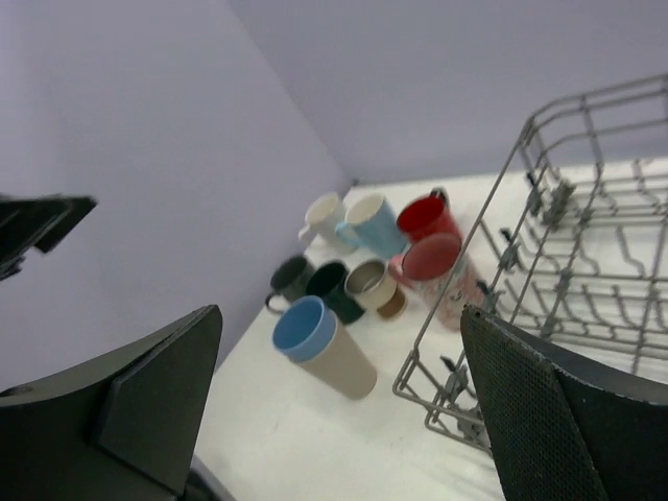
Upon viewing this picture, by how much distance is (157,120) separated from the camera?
0.804 metres

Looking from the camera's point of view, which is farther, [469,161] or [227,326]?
[227,326]

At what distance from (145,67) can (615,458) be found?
0.925 metres

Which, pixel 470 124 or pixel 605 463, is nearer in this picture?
pixel 605 463

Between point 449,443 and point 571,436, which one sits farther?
point 449,443

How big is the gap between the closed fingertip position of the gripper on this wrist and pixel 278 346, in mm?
410

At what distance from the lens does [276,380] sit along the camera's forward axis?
2.423 feet

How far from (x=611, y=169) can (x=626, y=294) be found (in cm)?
24.4

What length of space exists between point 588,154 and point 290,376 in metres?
0.626

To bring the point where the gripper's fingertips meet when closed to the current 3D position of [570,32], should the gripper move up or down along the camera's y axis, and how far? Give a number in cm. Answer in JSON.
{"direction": "up", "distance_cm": 32.1}

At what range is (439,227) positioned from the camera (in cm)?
65.1

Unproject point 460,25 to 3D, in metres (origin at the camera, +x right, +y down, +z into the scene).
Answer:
(0.183, -0.357, 0.627)

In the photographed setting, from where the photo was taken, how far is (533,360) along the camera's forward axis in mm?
90

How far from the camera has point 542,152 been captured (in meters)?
0.584

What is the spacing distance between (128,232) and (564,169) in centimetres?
79.5

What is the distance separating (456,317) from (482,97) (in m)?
0.394

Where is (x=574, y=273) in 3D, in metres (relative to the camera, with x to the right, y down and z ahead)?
(0.293, 0.022, 0.514)

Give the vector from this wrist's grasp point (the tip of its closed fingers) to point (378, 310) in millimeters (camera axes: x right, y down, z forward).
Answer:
(59, 68, 507)

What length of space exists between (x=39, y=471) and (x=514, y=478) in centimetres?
10.0

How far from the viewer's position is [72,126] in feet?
2.343

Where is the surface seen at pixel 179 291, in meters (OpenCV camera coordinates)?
(-0.340, 0.073, 0.851)

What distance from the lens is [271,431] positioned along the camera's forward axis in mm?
662

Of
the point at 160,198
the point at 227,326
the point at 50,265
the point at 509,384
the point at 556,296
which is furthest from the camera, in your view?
the point at 227,326

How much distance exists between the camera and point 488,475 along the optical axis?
17.14 inches

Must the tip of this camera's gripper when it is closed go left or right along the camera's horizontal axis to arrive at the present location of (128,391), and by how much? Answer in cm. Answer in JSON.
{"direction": "left", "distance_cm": 4.4}

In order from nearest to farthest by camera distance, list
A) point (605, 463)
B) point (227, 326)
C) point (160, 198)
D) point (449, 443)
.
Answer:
1. point (605, 463)
2. point (449, 443)
3. point (160, 198)
4. point (227, 326)

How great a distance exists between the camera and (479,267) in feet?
2.106
